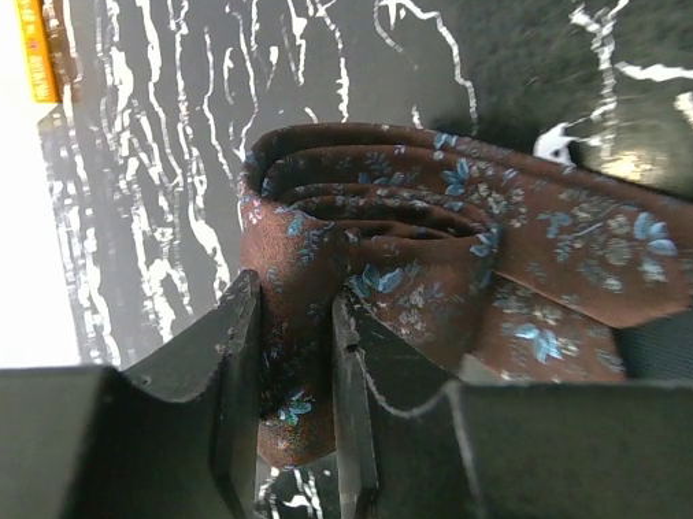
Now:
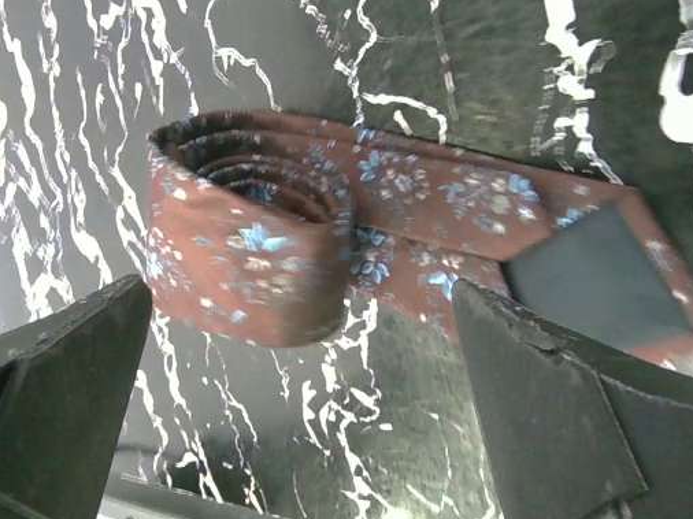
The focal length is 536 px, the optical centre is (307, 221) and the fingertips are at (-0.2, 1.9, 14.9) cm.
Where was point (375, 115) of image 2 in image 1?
[640, 99]
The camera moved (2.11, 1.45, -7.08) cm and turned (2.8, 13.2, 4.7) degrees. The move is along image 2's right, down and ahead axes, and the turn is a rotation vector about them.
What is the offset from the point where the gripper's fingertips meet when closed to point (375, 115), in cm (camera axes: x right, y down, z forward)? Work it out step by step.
In image 1: (640, 99)
Lens distortion: small
With the camera's turn undone = (640, 99) rotated by (-2.8, -13.2, -4.7) degrees = (477, 118)
Disparity in x = 477 - 375 = 102 px
Pixels from centre = 477 - 307 = 170 px
Depth = (focal length * move right - pixels from centre * move ahead) / disparity = (536 * 2.11 - 170 * (-7.08)) / 102 = (1130.96 - (-1203.6)) / 102 = 2334.56 / 102 = 22.9 cm
Right of the camera = (x - centre x) * depth / focal length = (375 - 307) * 22.9 / 536 = 2.9 cm
Down from the camera = (y - centre y) * depth / focal length = (115 - 221) * 22.9 / 536 = -4.5 cm
Offset = (right, down, depth) - fingertips = (2.9, -4.5, 22.9) - (-0.2, 1.9, 14.9) = (3.1, -6.4, 8.0) cm
Is that point where the fingertips would close? no
